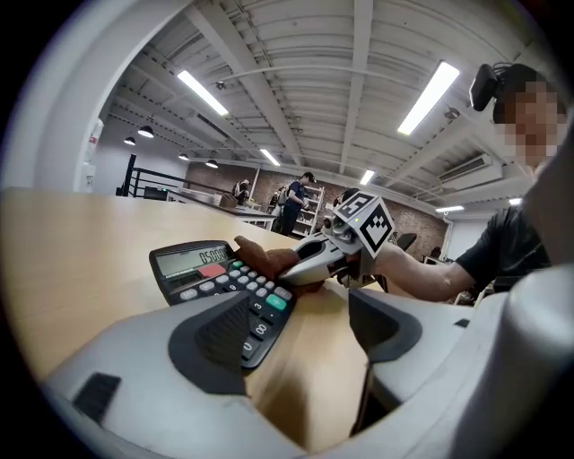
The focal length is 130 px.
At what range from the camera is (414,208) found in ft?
15.450

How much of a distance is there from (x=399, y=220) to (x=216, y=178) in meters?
7.947

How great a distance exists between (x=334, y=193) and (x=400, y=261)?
532.9 centimetres

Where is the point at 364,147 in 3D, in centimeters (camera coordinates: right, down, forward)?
(180.2, -208.9, 311.9)

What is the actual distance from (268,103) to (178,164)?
5338 mm

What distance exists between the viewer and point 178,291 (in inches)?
3.89

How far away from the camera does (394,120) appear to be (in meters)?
1.802

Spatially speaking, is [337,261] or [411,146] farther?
[411,146]

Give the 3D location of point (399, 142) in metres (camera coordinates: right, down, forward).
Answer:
(2.321, -1.871, 2.345)

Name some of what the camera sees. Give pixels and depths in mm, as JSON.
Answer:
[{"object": "calculator", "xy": [218, 277], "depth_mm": 144}]

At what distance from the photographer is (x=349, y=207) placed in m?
0.200

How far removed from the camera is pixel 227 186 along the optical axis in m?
5.112

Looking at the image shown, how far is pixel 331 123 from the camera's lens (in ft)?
8.516

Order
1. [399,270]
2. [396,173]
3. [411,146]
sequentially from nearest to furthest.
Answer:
[399,270] < [411,146] < [396,173]

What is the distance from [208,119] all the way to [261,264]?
445.0cm

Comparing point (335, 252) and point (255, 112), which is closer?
point (335, 252)

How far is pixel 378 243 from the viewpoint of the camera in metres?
0.173

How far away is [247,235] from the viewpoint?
0.487 metres
